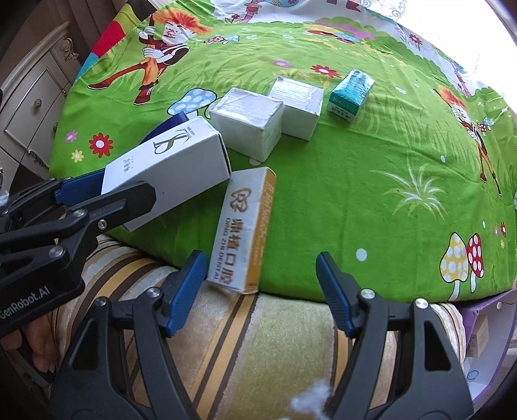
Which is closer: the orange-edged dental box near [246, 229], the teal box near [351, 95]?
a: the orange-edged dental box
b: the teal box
a
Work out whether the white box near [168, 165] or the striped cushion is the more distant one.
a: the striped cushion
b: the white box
b
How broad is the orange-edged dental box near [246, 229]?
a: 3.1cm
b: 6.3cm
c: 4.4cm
a
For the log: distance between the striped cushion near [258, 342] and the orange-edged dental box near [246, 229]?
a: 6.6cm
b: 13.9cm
a
